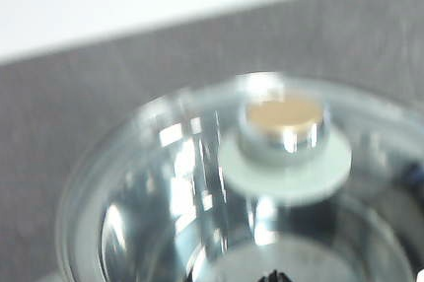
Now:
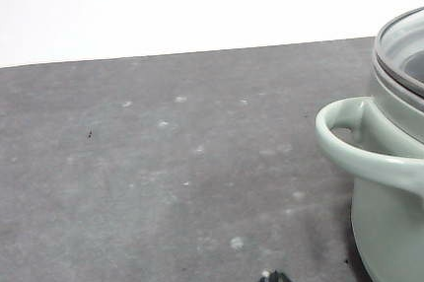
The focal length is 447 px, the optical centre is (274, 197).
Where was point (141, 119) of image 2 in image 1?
out of view
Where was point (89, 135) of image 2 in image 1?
out of view
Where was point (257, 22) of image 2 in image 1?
out of view
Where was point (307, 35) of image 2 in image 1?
[62, 33]
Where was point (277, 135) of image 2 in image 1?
[36, 199]
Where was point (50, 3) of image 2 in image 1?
out of view
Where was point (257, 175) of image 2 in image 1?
[17, 264]
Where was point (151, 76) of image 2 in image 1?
out of view
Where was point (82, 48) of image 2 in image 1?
out of view
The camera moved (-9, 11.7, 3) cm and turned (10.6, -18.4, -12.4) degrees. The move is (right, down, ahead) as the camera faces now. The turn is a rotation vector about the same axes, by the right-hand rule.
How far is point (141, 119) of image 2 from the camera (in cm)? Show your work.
In image 1: out of view, so can't triangulate
Depth: about 49.6 cm
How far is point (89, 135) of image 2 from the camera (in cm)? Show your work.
In image 1: out of view, so can't triangulate
Depth: about 47.0 cm
